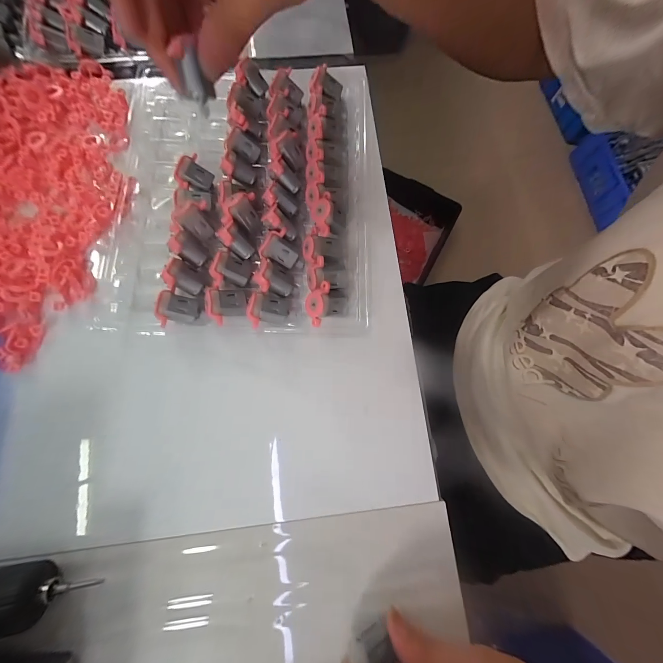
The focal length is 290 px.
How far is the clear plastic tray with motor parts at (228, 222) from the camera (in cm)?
23.4
